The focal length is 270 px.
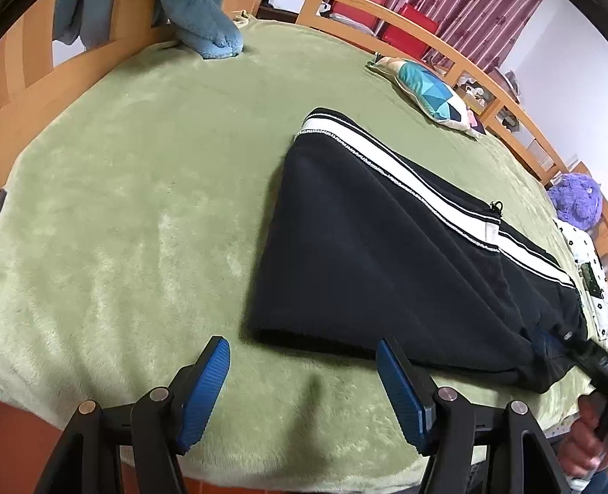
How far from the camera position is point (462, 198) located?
11.52 inches

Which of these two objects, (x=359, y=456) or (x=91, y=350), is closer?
(x=91, y=350)

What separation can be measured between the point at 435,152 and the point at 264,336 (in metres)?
0.49

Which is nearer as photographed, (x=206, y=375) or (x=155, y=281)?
(x=206, y=375)

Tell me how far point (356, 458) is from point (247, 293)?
12.8cm

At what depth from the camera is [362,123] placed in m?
0.40

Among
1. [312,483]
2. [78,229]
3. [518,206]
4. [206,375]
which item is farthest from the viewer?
[518,206]

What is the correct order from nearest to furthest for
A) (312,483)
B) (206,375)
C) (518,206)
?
(206,375) < (312,483) < (518,206)

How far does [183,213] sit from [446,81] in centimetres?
122.2

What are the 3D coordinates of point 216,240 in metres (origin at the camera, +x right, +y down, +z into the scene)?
(-0.060, -0.005, 0.176)

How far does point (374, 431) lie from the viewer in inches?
5.43

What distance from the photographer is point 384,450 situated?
13.3 cm

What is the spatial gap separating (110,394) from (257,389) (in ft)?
0.27

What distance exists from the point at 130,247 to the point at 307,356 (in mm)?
132

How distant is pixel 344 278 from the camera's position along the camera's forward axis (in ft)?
0.51

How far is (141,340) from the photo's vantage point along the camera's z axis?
116 mm

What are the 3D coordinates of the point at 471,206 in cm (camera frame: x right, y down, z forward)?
(21.2, -5.6, 28.9)

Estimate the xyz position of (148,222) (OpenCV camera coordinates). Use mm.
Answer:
(-106, -19, 161)

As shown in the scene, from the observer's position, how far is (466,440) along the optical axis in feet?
0.15

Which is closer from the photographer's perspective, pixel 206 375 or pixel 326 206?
pixel 206 375

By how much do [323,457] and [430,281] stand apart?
0.453 feet

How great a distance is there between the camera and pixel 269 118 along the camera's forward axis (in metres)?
0.30

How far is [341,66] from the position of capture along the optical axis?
24.08 inches
